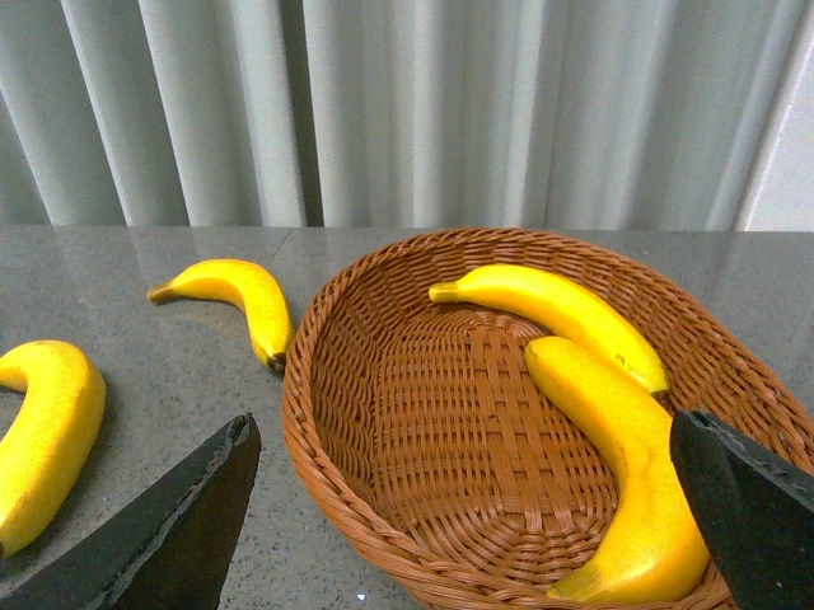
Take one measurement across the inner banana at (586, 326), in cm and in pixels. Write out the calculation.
Actual size ≈ 15.8 cm
Opposite edges: (466, 275), (659, 357)
Size in the image = √((659 − 466)² + (357 − 275)²) = 210 px
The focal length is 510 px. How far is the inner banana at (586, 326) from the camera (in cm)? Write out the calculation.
Distance from the camera = focal length × actual size / size in the image = 510 × 15.8 / 210 = 38.4 cm
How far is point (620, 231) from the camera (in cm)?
63.2
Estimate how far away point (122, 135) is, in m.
0.600
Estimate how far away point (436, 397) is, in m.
0.335
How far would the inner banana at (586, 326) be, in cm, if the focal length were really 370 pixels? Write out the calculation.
Distance from the camera = focal length × actual size / size in the image = 370 × 15.8 / 210 = 27.8 cm
